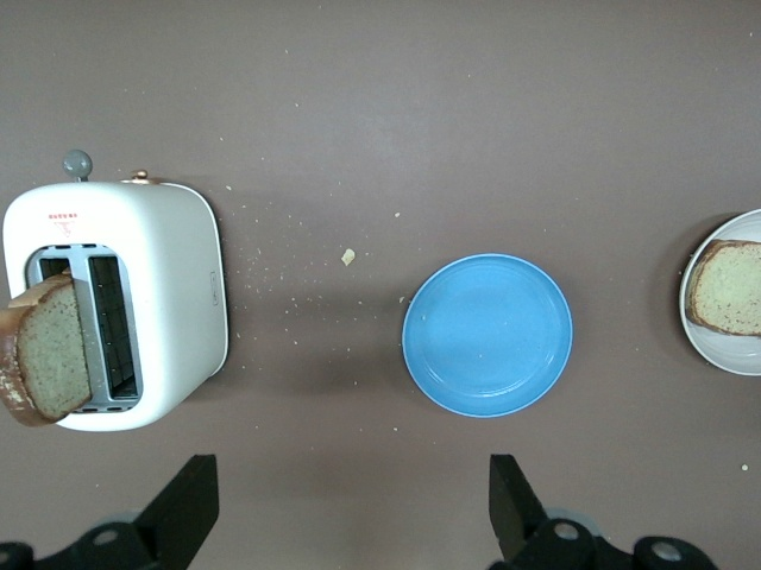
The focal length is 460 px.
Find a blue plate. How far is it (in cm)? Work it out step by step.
Pixel: (488, 333)
Endpoints: (403, 336), (571, 336)
Apparent span = 571 - 403 = 168 px
True span ≈ 19.7 cm
Distance = focal length × true span / apparent span = 460 × 19.7 / 168 = 53.9 cm
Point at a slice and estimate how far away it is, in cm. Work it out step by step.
Pixel: (43, 365)
Endpoints: (29, 287), (49, 423)
Apparent span = √((49 - 29)² + (423 - 287)²) = 137 px
True span ≈ 10.8 cm
Distance = focal length × true span / apparent span = 460 × 10.8 / 137 = 36.3 cm
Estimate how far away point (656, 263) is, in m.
0.55
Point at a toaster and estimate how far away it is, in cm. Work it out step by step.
Pixel: (136, 240)
Endpoints: (103, 182), (134, 426)
Apparent span = √((134 - 103)² + (426 - 182)²) = 246 px
True span ≈ 21.4 cm
Distance = focal length × true span / apparent span = 460 × 21.4 / 246 = 40.0 cm
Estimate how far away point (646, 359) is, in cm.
56.7
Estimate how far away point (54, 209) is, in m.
0.37
